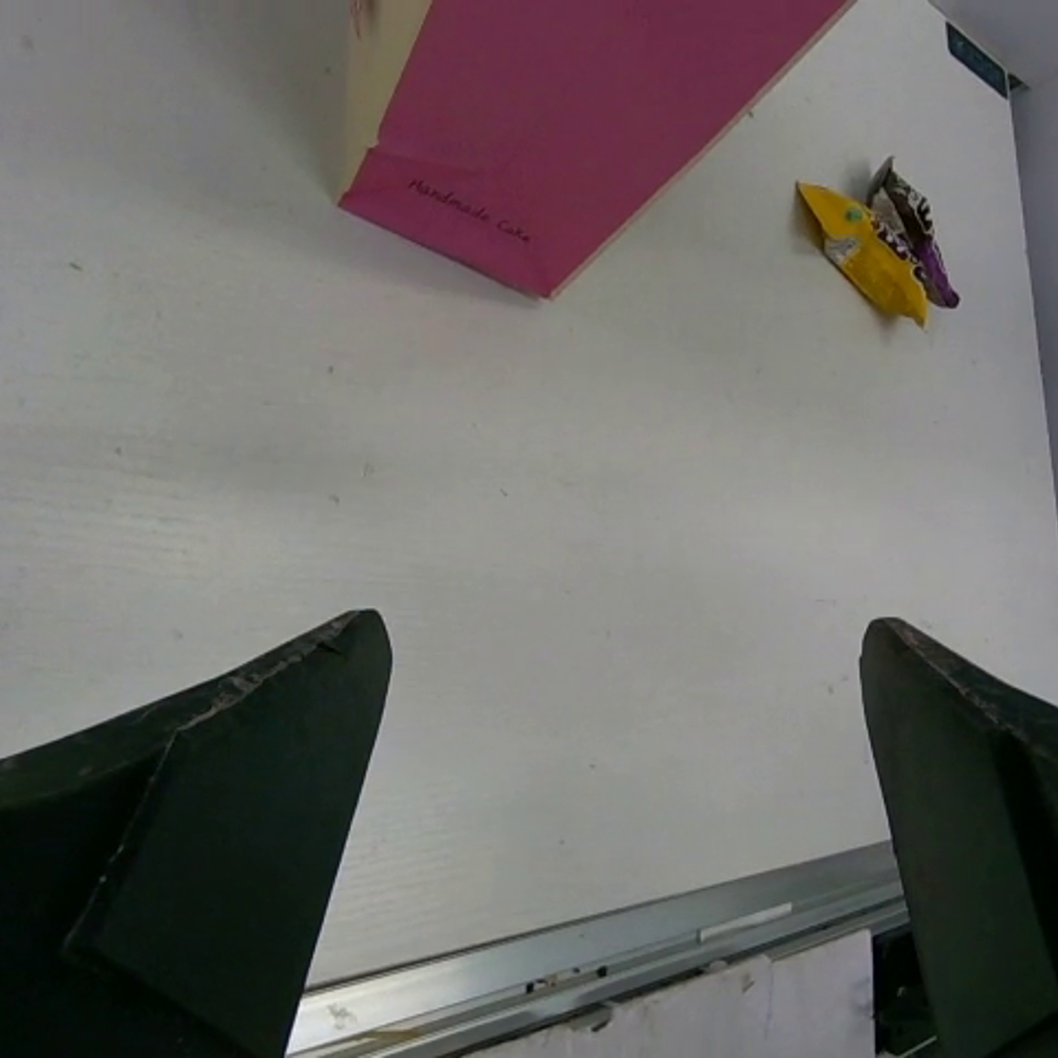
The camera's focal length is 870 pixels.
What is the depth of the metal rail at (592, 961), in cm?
43.0
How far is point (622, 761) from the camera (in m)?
0.43
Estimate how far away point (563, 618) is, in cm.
42.3
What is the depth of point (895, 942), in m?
0.55
